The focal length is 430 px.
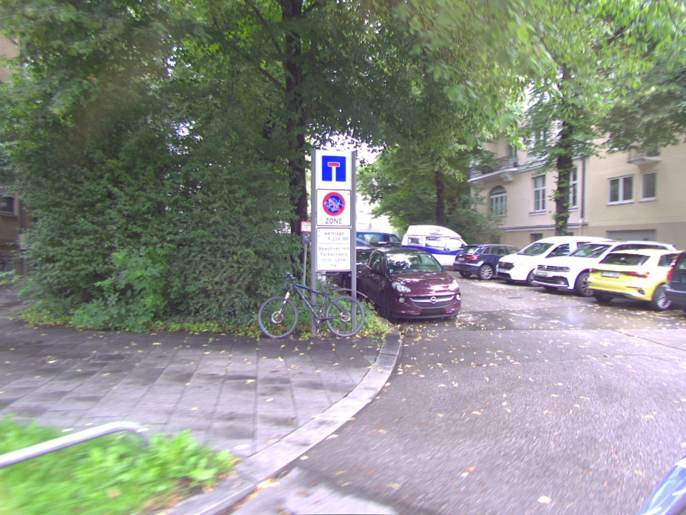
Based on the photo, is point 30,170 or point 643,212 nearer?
point 30,170

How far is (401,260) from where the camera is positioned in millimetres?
11640

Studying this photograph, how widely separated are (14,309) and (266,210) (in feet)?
18.5

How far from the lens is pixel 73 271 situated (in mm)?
7335

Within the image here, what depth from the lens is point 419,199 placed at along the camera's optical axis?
115ft

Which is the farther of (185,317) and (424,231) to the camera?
(424,231)

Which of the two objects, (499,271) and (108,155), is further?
(499,271)

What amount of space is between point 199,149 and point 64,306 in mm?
3831

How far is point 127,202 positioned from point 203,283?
6.10 feet

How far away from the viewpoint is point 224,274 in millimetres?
7077

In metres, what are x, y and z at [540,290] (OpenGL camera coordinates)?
(6.16, -0.99, -13.16)

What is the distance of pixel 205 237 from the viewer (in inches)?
274

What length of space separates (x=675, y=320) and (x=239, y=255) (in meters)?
8.44

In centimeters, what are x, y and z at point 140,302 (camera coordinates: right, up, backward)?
(-341, -73, -725)

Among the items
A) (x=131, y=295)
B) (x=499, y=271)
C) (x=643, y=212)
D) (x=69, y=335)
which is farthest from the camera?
(x=643, y=212)

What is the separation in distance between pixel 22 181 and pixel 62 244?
93.9 inches

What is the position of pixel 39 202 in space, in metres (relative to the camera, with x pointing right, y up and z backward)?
(-5.53, 0.96, -7.84)

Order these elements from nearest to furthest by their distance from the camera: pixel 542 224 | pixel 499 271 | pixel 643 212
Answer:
pixel 499 271, pixel 643 212, pixel 542 224

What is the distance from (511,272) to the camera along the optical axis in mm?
15517

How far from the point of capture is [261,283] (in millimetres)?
8067

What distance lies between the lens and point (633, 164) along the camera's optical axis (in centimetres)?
2178

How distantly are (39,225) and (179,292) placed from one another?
3.05 metres

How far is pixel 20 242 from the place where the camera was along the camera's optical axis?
7.97 m
